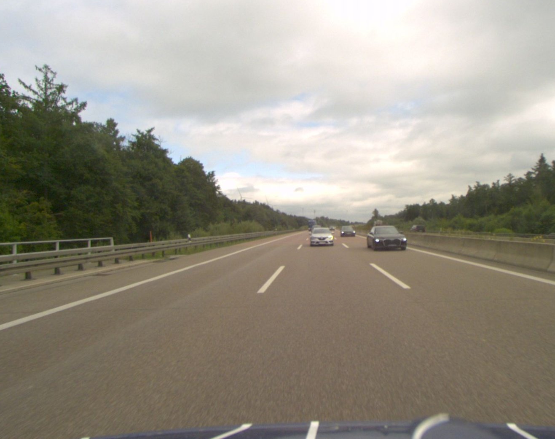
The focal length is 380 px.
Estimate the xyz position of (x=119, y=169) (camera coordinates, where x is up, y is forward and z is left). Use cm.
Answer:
(753, 6232, 2381)

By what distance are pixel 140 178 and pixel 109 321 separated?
67.8 metres

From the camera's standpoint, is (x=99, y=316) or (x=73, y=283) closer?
(x=99, y=316)

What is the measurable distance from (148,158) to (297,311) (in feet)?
245

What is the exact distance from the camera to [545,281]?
31.6 feet

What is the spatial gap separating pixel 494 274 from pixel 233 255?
15.6 meters

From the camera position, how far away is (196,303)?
8904 mm

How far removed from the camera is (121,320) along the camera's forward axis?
7.60 meters

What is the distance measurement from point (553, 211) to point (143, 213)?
80879 millimetres

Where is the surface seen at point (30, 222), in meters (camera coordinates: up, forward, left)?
(-0.45, 44.07, 26.04)

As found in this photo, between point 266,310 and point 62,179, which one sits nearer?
point 266,310

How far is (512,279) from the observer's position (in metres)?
10.2

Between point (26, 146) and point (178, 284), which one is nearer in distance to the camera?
point (178, 284)

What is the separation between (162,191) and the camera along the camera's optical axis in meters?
73.6

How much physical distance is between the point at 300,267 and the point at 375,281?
464 centimetres

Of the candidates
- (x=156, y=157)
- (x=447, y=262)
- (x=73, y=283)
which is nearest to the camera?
(x=73, y=283)

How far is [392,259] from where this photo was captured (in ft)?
56.8

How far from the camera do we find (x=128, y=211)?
60460 mm

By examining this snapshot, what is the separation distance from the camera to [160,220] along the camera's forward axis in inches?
2831

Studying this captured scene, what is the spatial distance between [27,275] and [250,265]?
782 centimetres

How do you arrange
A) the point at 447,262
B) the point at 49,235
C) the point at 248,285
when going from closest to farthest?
the point at 248,285 → the point at 447,262 → the point at 49,235

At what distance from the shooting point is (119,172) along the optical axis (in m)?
62.3

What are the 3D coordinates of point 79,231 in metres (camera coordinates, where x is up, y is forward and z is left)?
(-1.77, 54.46, 26.02)
